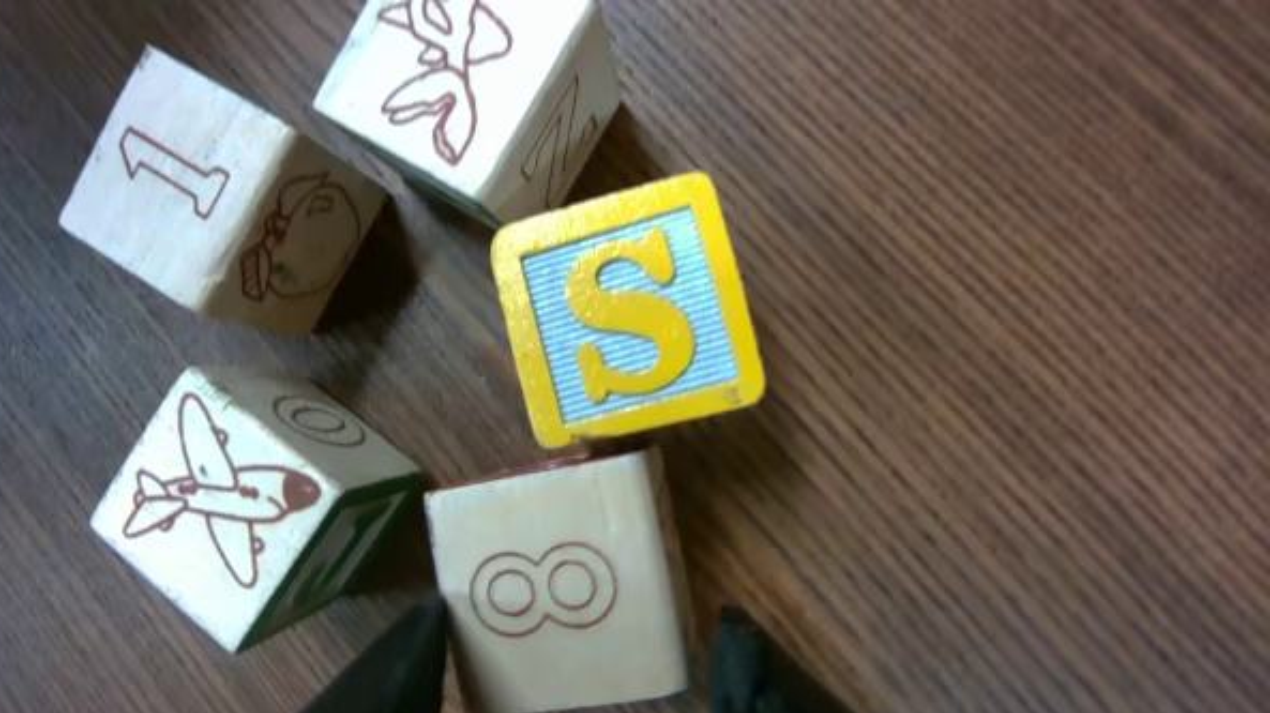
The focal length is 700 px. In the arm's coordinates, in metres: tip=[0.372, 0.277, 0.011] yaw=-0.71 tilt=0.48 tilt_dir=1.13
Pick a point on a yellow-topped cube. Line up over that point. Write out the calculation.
Yellow-topped cube: pixel (615, 268)
Going straight down, the gripper lands at: (576, 638)
Offset right in the picture ≈ 0.006 m
Offset up in the picture ≈ 0.048 m
Picture right, in the arm's axes = (cos(yaw), sin(yaw)) = (cos(-0.71), sin(-0.71)) = (0.758, -0.652)
Picture up, in the arm's axes = (-sin(yaw), cos(yaw)) = (0.652, 0.758)
Move = offset right × picture right + offset up × picture up = 0.006 × (0.758, -0.652) + 0.048 × (0.652, 0.758) = (0.036, 0.032) m
New position = tip + move = (0.372, 0.277) + (0.036, 0.032) = (0.408, 0.309) m
Distance to move = √(0.036² + 0.032²) = 0.048 m
Lined up already (within 0.02 m)? 0.048 ≥ 0.02, so no
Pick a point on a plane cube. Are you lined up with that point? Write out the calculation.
Plane cube: pixel (258, 499)
Going straight down, the gripper lands at: (576, 638)
Offset right in the picture ≈ -0.044 m
Offset up in the picture ≈ 0.018 m
Picture right, in the arm's axes = (cos(yaw), sin(yaw)) = (cos(-0.71), sin(-0.71)) = (0.758, -0.652)
Picture up, in the arm's axes = (-sin(yaw), cos(yaw)) = (0.652, 0.758)
Move = offset right × picture right + offset up × picture up = -0.044 × (0.758, -0.652) + 0.018 × (0.652, 0.758) = (-0.022, 0.042) m
New position = tip + move = (0.372, 0.277) + (-0.022, 0.042) = (0.350, 0.319) m
Distance to move = √((-0.022)² + 0.042²) = 0.047 m
Lined up (within 0.02 m)? 0.047 ≥ 0.02, so no
